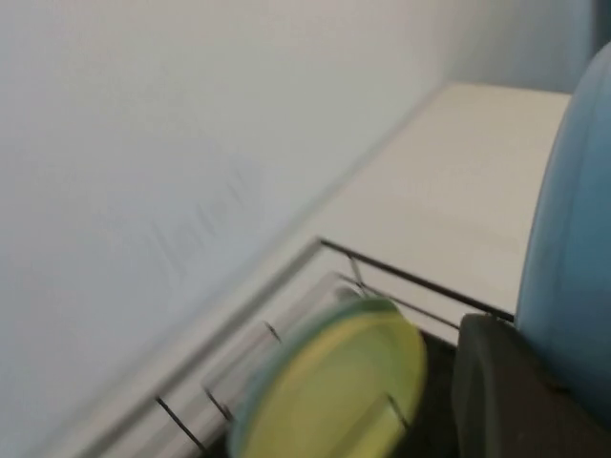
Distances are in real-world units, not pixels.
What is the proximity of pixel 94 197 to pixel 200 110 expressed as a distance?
13.5cm

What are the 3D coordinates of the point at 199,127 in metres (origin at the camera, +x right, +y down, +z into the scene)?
(-0.101, -0.110, 0.581)

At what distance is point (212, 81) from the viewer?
0.571 meters

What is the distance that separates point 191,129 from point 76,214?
0.450ft

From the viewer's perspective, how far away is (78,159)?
0.506 meters

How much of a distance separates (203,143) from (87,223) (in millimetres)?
141

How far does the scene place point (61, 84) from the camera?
472mm

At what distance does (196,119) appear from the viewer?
575mm

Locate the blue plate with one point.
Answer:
(573, 239)

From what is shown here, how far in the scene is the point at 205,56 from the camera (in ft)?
1.823

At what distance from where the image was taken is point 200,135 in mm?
586

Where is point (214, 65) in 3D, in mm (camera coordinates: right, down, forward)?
(-83, -167, 566)

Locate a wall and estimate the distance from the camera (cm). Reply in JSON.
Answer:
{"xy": [144, 143], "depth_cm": 54.4}

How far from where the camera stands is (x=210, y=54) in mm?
558

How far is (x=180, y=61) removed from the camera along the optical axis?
53.9cm

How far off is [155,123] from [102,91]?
6.0 cm
